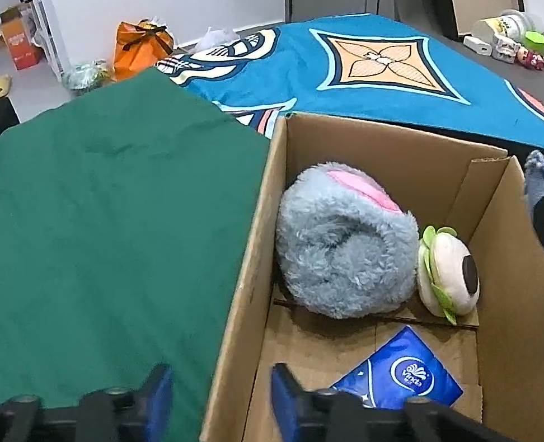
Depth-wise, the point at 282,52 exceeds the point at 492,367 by 30.9 centimeters.
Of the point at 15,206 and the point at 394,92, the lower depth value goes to the point at 15,206.
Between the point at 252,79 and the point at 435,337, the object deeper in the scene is the point at 252,79.
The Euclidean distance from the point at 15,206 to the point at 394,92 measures 43.7 centimeters.
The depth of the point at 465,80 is 49.3 centimeters.
